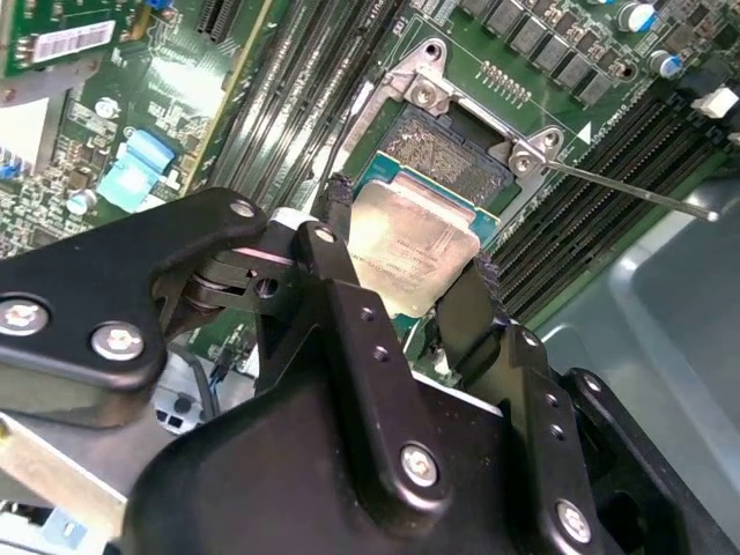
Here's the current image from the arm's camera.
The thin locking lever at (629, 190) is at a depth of 13.4 centimetres.
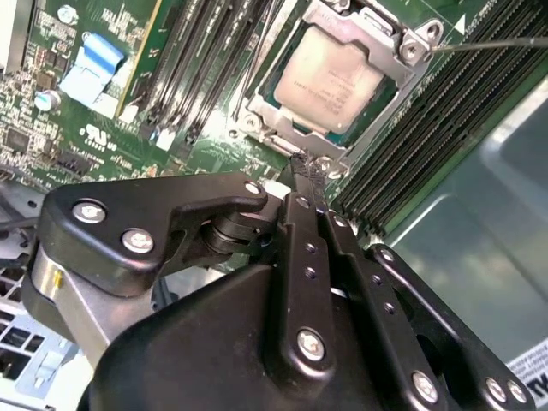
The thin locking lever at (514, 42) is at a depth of 11.6 centimetres.
